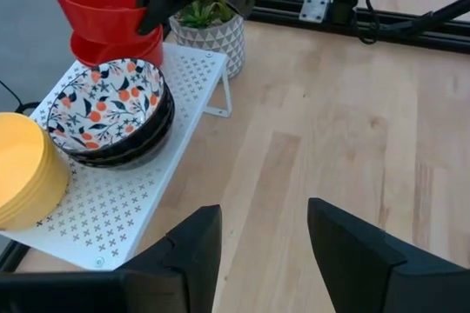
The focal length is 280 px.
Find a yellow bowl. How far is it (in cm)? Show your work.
Position in the image: (11, 170)
Endpoints: (11, 113), (11, 229)
Span in the image = 229 - 113 = 116 px
True span ~ 11.7 cm
Depth = focal length * true span / span in the image = 280 * 11.7 / 116 = 28.2 cm
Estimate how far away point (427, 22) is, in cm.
56.1
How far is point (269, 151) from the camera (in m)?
0.49
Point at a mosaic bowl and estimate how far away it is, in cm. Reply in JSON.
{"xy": [104, 108], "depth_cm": 32.1}
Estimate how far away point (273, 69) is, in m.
0.58
